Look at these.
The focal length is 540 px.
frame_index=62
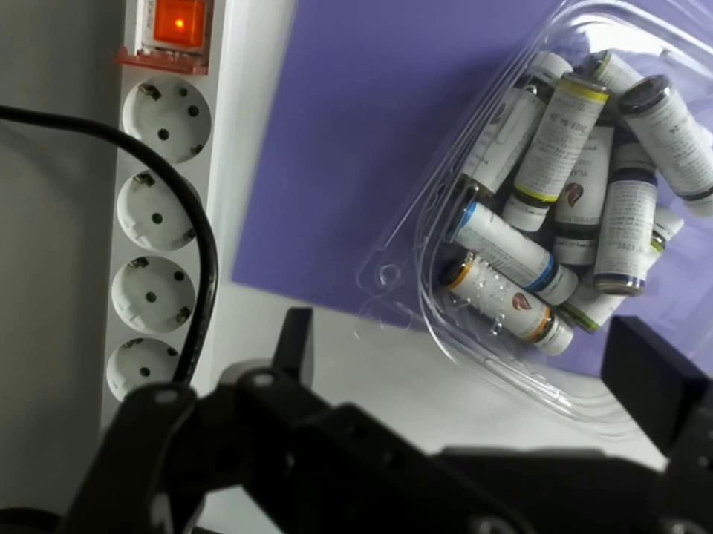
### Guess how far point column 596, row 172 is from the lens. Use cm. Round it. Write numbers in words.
twenty-eight centimetres

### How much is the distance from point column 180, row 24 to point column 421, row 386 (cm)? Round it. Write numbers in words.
twenty-three centimetres

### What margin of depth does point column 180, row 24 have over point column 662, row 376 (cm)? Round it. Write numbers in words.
twelve centimetres

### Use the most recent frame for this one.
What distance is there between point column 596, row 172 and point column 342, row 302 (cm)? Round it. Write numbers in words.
fifteen centimetres

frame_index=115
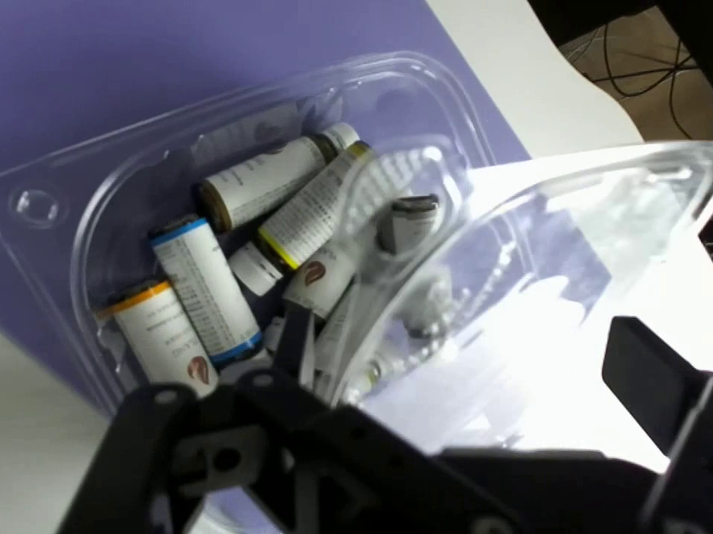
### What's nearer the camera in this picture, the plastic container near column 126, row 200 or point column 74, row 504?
point column 74, row 504

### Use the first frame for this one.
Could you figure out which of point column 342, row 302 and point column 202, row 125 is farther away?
point column 342, row 302

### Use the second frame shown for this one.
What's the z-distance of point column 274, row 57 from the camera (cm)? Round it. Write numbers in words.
twenty-six centimetres

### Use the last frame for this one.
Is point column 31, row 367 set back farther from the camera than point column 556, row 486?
yes

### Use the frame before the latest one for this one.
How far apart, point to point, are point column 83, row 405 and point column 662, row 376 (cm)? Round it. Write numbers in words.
thirty-one centimetres

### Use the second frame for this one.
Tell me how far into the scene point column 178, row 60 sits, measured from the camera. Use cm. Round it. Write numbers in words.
twenty-four centimetres

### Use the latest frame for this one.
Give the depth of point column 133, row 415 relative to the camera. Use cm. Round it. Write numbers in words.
ten centimetres

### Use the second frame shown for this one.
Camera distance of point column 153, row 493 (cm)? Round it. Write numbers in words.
eight centimetres

